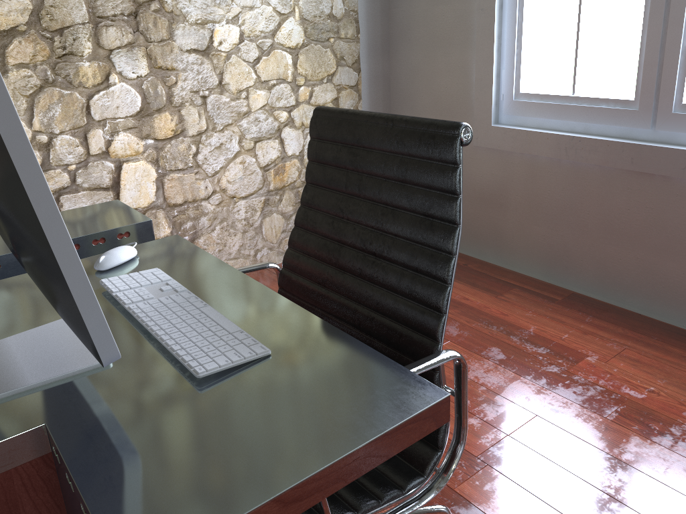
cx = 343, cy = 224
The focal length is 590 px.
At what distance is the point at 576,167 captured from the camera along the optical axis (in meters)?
2.59

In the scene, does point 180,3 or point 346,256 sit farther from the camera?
point 180,3

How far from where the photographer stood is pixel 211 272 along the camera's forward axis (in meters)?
1.19

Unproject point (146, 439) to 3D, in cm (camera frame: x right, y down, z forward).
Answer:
(-23, 26, 71)

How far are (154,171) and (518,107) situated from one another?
171 centimetres

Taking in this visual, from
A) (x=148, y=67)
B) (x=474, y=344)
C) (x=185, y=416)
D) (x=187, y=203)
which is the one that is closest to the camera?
(x=185, y=416)

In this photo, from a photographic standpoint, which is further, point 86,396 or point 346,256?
point 346,256

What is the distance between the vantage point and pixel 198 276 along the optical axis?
117cm

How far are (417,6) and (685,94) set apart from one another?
139 cm

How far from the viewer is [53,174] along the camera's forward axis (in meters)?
2.37

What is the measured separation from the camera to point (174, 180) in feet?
8.84

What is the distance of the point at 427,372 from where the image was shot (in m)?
1.05

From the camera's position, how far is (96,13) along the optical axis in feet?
7.67

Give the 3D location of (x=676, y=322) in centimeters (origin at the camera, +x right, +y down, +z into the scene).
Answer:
(134, 40, 239)

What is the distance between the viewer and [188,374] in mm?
837

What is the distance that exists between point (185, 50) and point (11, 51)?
678 mm

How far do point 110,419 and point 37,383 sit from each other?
154 mm

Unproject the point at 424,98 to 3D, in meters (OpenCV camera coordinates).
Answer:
(0.44, -0.68, 3.20)

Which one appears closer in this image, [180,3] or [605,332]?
[605,332]

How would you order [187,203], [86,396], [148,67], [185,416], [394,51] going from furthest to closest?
[394,51], [187,203], [148,67], [86,396], [185,416]

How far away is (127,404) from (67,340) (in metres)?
0.22

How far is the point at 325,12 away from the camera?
2.99 metres

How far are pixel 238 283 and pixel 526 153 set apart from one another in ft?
6.55
